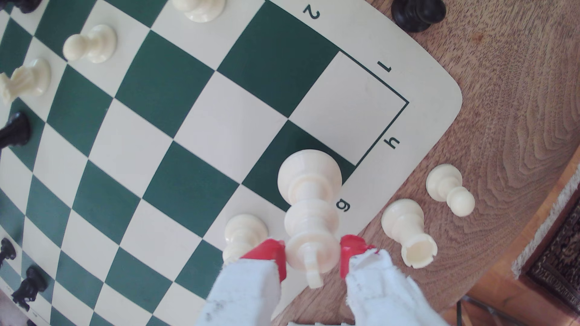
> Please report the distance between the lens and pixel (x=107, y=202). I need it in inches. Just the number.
6.6
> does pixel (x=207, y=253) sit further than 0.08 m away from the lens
Yes
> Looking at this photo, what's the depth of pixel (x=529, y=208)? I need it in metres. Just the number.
0.177
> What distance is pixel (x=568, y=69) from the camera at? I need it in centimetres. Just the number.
14.6
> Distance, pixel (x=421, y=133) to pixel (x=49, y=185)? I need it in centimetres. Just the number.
20.1
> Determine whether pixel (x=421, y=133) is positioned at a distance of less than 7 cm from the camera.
No
